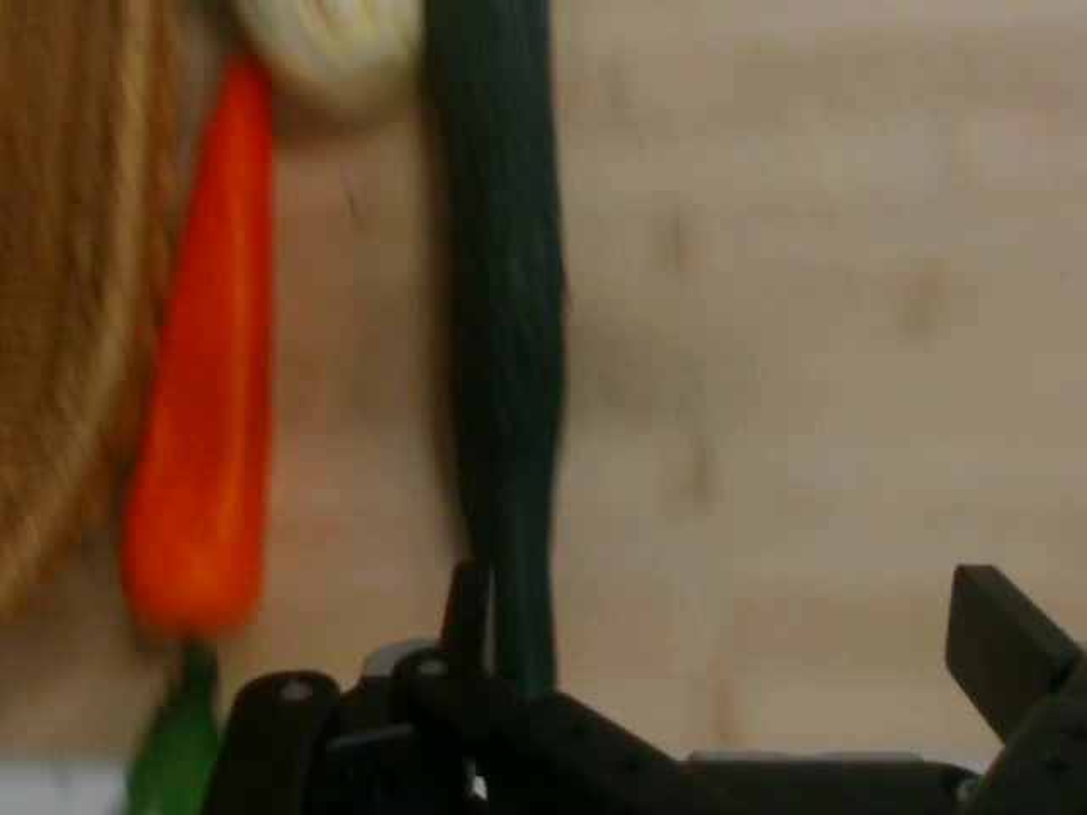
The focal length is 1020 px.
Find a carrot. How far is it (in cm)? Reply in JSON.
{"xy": [206, 442], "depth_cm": 32.3}
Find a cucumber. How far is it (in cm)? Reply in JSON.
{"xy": [505, 340], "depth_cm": 32.1}
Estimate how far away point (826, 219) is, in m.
0.34
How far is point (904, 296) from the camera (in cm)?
33.7
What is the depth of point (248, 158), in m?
0.34
